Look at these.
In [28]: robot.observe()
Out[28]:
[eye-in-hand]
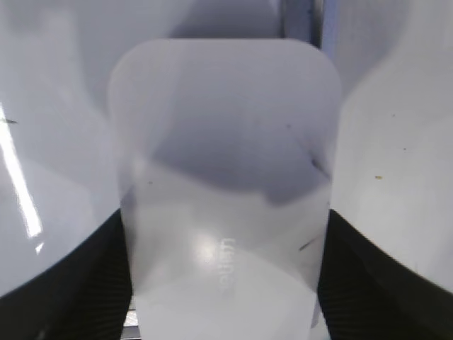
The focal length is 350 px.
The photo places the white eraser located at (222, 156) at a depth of 96 mm.
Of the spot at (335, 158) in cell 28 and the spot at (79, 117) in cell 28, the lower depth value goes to the spot at (79, 117) in cell 28.
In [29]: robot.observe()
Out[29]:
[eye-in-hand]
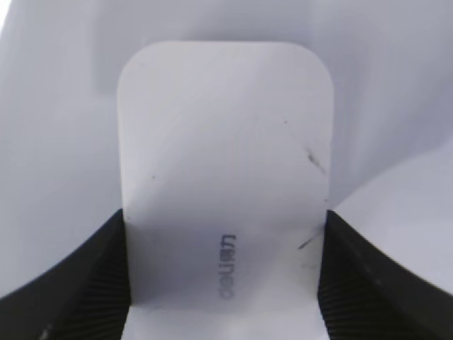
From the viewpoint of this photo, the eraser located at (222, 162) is 98 mm away.
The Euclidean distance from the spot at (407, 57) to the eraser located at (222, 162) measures 78 mm.
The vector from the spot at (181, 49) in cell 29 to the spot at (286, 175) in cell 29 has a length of 45 mm.
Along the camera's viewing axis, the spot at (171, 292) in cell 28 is 110 mm out.
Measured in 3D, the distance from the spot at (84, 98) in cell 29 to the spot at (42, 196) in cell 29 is 43 mm.
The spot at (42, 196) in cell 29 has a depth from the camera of 136 mm.
